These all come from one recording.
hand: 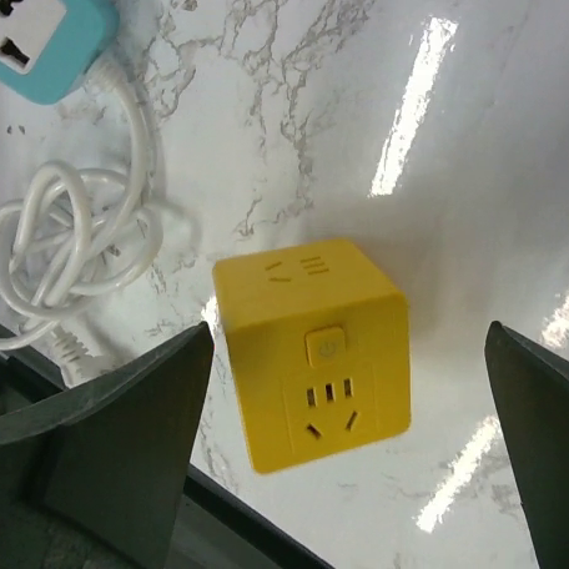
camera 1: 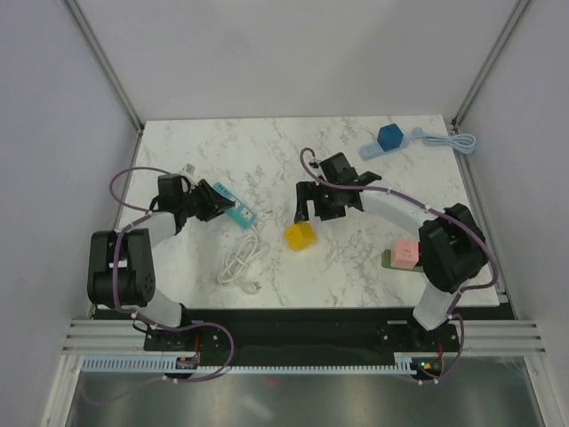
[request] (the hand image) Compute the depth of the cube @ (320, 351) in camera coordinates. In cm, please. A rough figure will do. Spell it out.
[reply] fifteen centimetres
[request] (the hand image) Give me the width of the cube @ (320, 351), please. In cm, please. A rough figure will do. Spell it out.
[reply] six centimetres
